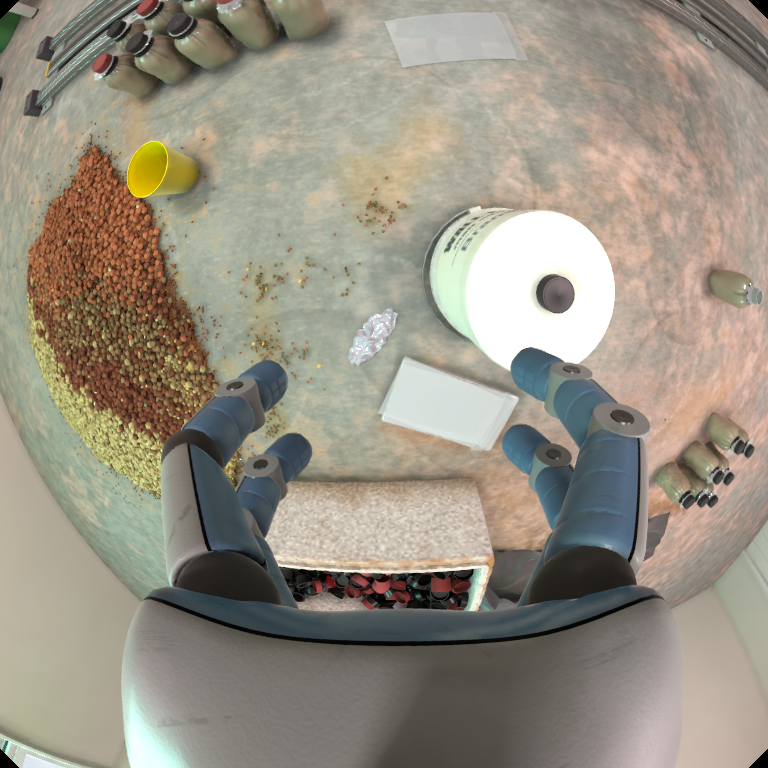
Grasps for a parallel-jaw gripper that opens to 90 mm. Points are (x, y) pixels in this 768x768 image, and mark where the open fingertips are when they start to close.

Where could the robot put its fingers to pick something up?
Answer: [[745, 273], [750, 308]]

